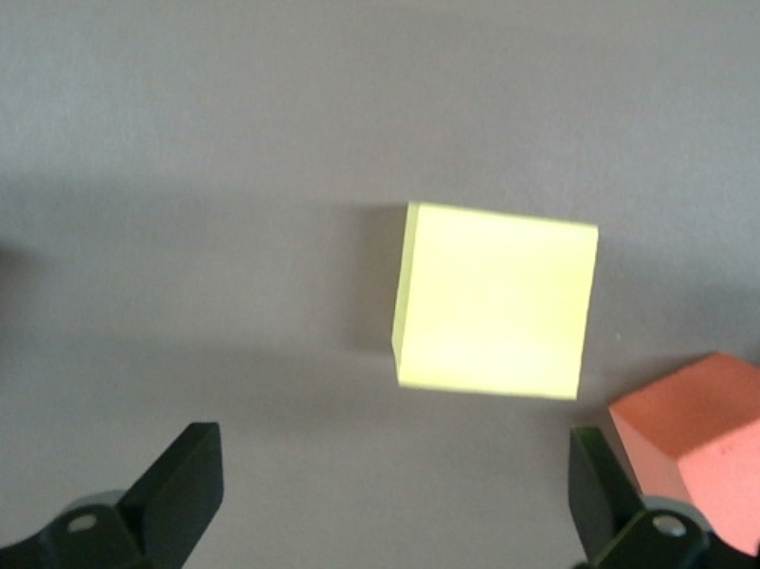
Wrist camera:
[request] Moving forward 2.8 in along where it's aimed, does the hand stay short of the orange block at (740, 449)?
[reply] no
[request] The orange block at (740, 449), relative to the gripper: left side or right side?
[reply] Hmm, right.
